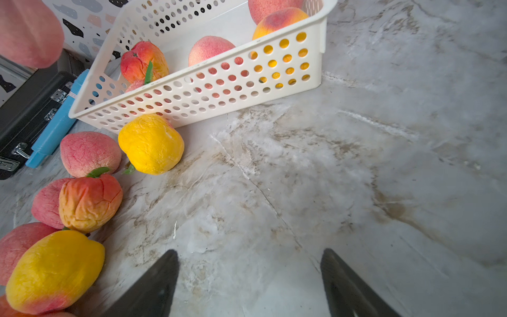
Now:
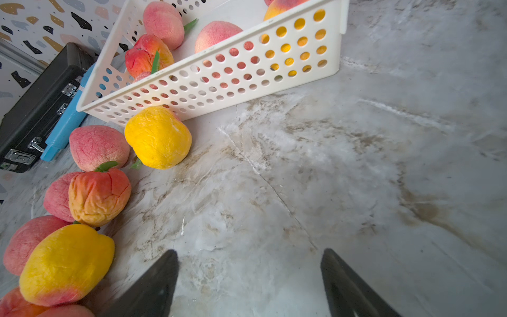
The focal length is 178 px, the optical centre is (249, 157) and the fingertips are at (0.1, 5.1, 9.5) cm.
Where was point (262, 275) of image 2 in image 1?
[252, 274]
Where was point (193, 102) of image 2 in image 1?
[186, 110]
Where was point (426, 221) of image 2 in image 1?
[395, 219]
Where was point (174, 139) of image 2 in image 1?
[167, 146]
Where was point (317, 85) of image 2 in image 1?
[301, 97]
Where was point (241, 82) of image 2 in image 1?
[232, 93]
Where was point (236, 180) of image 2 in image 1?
[227, 184]
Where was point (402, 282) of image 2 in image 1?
[375, 274]
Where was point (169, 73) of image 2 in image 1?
[163, 83]
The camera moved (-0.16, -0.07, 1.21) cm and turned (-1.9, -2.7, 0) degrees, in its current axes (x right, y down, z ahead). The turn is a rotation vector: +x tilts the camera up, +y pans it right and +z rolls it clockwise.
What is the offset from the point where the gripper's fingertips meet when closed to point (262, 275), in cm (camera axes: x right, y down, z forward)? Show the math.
Match in image 1: (252, 274)
Lens distortion: small
With the camera's turn undone = (252, 274) rotated by (1.9, 2.7, 0) degrees = (260, 266)
Disparity in y = 266 − 275 = -9 px, too small to triangulate
Depth ≈ 15.1 cm
Right of the camera ≈ 1.1 cm
Down from the camera ≈ 9.3 cm
Offset = (right, down, depth) − fingertips = (1.1, 9.3, 15.1) − (0.1, 5.1, 9.5) = (1.0, 4.2, 5.6) cm
Is that point where the fingertips would close? no
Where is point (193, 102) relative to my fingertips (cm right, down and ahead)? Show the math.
Match in image 1: (186, 110)
Lens distortion: small
With the camera's turn undone = (186, 110) rotated by (1.9, 2.7, 0) degrees = (195, 104)
Disparity in x = 195 − 193 = 2 px, too small to triangulate
Depth ≈ 22.5 cm
Right of the camera ≈ -7.2 cm
Down from the camera ≈ -6.5 cm
Offset = (right, down, depth) − fingertips = (-7.2, -6.5, 22.5) − (0.1, 5.1, 9.5) = (-7.3, -11.6, 13.0) cm
Is that point where the fingertips would close? no
